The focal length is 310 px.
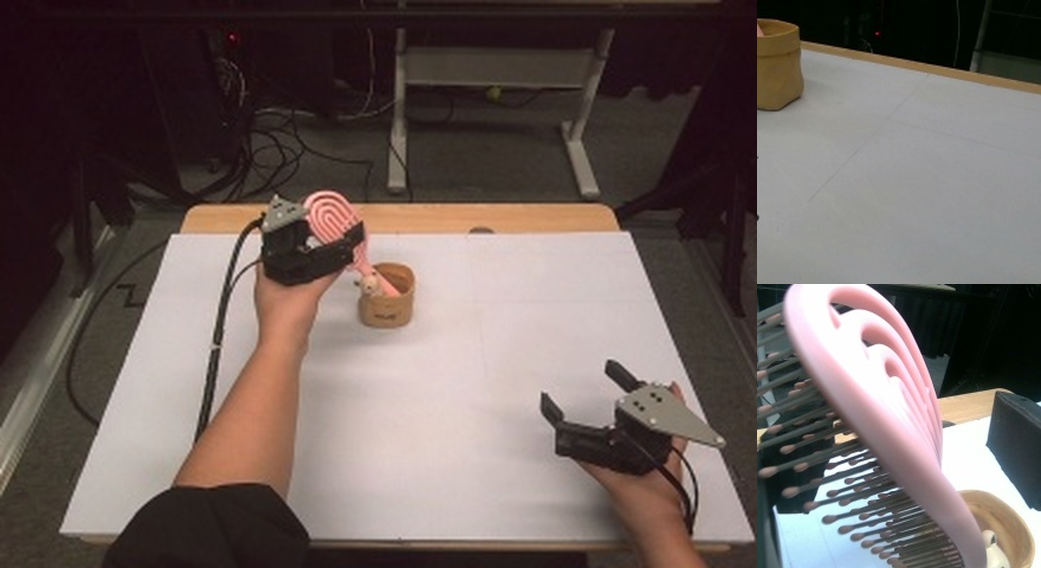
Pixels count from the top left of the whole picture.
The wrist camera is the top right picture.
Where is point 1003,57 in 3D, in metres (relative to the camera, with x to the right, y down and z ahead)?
(0.530, -0.432, 1.633)

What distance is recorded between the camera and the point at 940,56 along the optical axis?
1.765 meters

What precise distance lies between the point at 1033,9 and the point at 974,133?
4.701 ft

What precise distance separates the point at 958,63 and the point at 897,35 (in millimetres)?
429

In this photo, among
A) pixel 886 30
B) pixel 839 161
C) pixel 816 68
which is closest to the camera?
pixel 839 161

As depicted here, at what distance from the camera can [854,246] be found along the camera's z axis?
0.181 meters

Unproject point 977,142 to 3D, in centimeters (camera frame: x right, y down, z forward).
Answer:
(7.2, 0.0, 29.2)

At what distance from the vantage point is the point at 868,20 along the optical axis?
1976 millimetres

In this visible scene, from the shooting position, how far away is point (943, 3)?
1641mm

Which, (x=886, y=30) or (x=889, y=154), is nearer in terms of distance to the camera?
(x=889, y=154)

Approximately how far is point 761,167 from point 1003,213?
0.181 metres

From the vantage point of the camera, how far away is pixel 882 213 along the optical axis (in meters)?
0.205

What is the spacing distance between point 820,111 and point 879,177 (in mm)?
121

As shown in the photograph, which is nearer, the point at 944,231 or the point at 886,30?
the point at 944,231

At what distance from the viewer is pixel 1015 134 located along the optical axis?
0.307 meters

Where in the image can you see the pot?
(761, 64)

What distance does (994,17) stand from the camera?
155.9cm

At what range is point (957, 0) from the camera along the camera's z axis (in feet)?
5.232
